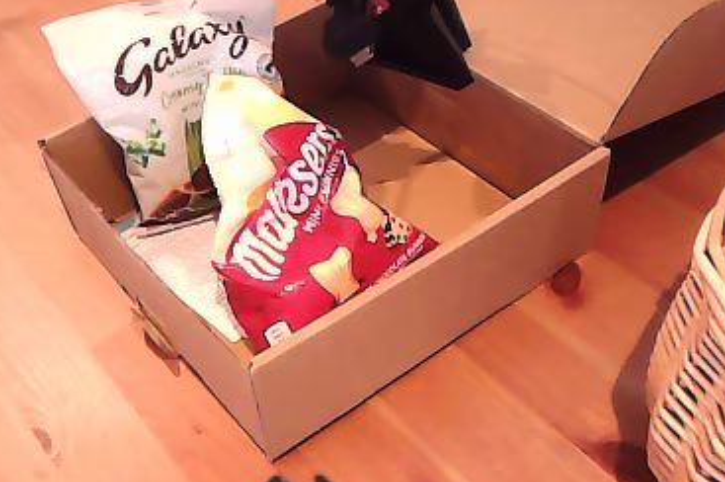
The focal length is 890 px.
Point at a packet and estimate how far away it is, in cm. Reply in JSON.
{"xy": [137, 60], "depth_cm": 45.5}
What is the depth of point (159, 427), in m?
0.43
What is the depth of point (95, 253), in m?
0.50
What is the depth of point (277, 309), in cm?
41.7
